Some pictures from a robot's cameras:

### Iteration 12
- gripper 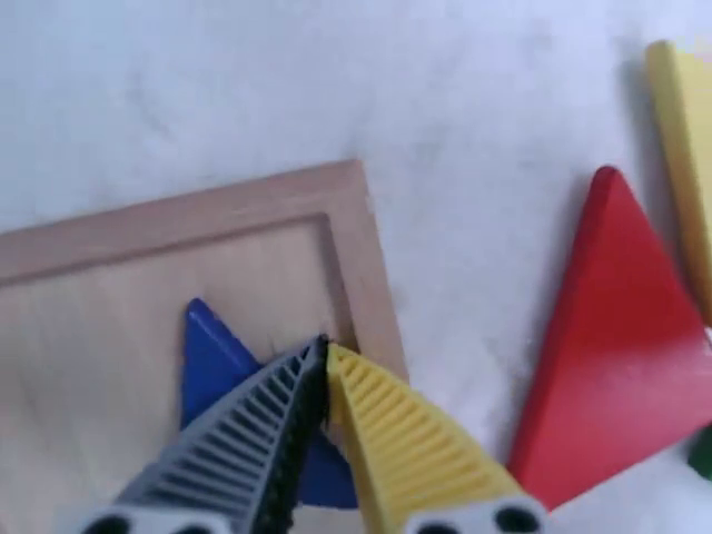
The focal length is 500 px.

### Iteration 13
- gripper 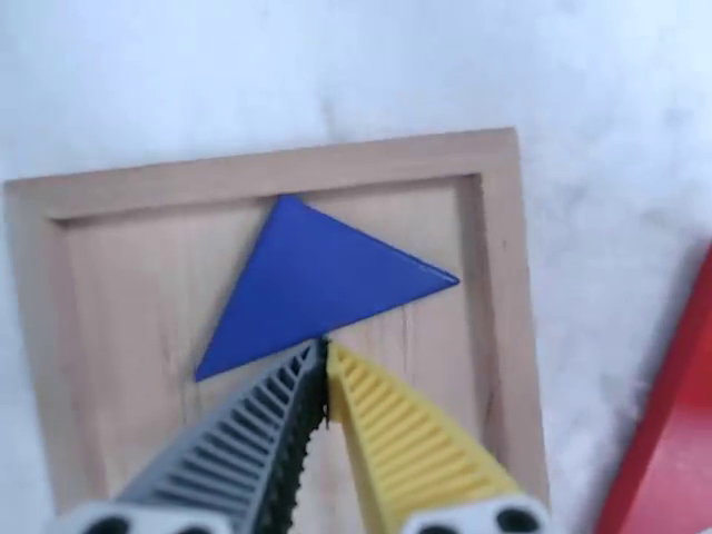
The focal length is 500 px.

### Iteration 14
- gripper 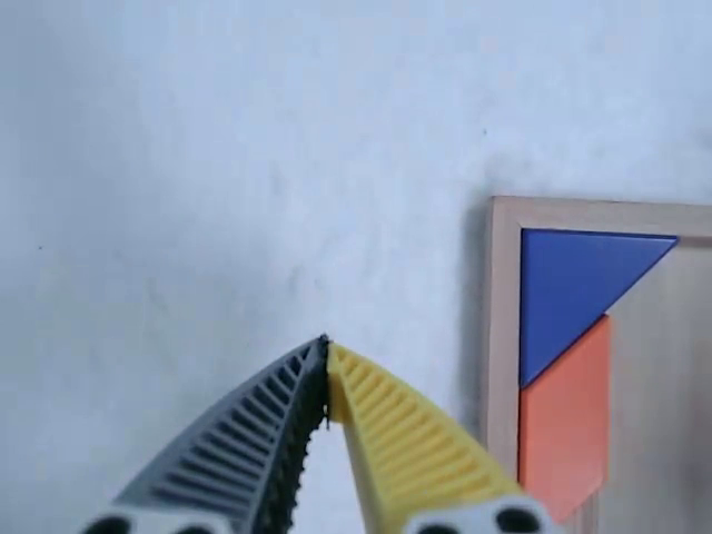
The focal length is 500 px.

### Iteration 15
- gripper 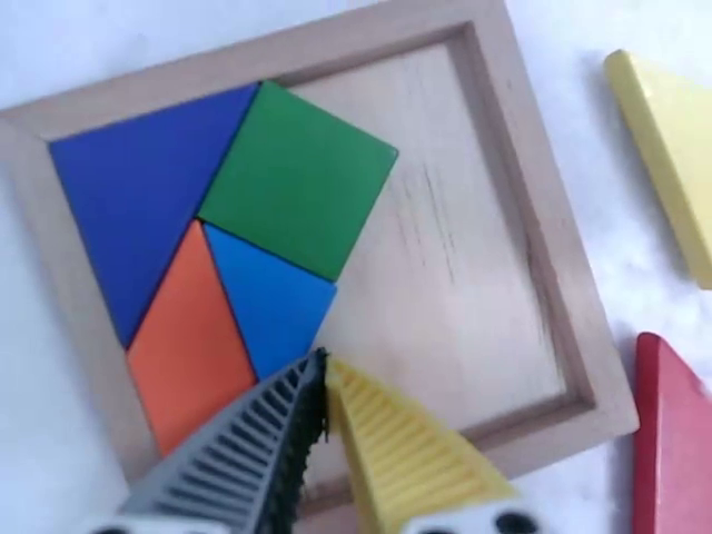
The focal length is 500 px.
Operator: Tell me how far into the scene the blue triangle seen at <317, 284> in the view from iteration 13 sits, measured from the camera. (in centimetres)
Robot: 12.3 centimetres
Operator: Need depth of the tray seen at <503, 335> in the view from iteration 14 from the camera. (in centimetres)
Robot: 15.1 centimetres
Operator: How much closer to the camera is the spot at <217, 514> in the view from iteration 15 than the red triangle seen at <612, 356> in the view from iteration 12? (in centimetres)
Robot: 4.0 centimetres
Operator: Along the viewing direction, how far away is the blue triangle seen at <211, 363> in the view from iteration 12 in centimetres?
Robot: 11.8 centimetres
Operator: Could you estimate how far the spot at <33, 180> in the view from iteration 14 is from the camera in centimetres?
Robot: 16.1 centimetres
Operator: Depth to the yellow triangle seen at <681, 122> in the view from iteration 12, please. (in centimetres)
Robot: 10.8 centimetres
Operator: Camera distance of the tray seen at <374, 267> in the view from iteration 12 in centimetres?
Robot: 11.7 centimetres
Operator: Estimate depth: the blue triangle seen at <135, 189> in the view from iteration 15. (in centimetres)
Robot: 11.3 centimetres
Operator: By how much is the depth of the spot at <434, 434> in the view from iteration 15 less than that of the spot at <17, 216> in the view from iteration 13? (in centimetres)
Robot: 2.9 centimetres
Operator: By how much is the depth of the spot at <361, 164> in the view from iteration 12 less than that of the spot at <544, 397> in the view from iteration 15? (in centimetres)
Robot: 2.2 centimetres
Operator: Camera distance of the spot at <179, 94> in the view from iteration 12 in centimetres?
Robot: 11.2 centimetres
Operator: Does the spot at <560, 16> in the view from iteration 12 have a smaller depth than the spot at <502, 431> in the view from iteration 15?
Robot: yep
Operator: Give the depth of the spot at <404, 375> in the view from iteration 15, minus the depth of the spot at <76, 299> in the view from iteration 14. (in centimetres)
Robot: -2.8 centimetres
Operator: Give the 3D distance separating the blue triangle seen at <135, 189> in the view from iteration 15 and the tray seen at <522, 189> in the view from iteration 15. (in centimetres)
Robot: 9.3 centimetres
